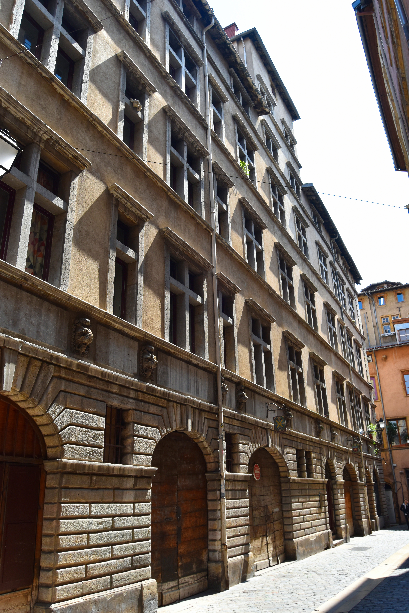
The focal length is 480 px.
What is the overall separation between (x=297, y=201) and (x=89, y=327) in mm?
20414

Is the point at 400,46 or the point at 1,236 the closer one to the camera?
the point at 1,236

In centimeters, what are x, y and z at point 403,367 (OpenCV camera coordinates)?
(1752, 541, 4238)

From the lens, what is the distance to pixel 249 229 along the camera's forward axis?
61.6 feet

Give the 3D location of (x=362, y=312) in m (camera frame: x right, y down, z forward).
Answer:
(16.04, 0.61, 48.94)

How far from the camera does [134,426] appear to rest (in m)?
9.37

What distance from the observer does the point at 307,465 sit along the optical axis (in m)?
19.6

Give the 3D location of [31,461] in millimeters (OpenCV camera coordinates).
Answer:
(-2758, 2479, 7660)

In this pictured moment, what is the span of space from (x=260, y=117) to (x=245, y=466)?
56.1ft

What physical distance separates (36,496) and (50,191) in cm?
547

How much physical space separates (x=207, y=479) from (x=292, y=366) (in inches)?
346

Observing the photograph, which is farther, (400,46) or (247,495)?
(247,495)

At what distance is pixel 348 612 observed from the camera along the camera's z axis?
8672 mm

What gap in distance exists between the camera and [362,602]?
9.45m

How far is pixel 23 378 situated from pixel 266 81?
24.4 metres

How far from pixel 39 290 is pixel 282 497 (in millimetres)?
12645

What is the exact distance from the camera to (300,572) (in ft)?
45.7

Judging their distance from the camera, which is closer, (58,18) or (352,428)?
(58,18)

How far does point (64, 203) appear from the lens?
8.98 m

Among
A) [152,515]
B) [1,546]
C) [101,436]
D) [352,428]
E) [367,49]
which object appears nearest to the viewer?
[1,546]

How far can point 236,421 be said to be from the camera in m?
13.7

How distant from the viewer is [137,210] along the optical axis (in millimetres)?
10953

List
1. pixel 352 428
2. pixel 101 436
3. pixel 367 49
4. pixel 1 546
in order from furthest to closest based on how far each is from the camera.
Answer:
pixel 352 428, pixel 367 49, pixel 101 436, pixel 1 546
